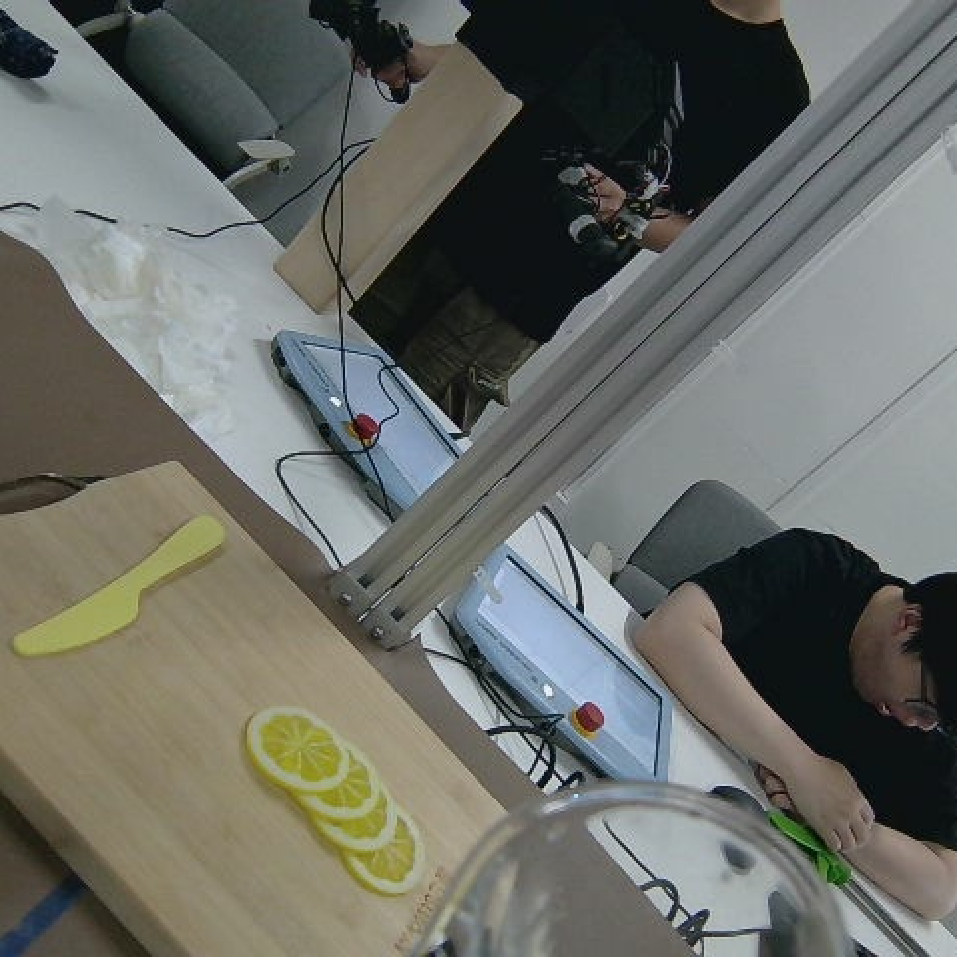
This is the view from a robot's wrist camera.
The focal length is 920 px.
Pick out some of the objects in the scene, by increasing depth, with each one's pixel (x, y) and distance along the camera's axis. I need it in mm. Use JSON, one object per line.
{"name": "yellow knife", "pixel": [108, 611], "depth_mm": 473}
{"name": "lemon slice", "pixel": [371, 832], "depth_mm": 490}
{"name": "lemon slice", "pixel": [395, 868], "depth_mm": 491}
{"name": "lemon slice", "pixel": [290, 746], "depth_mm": 494}
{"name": "lemon slice", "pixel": [359, 792], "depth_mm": 500}
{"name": "gray office chair", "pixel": [708, 521], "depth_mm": 1794}

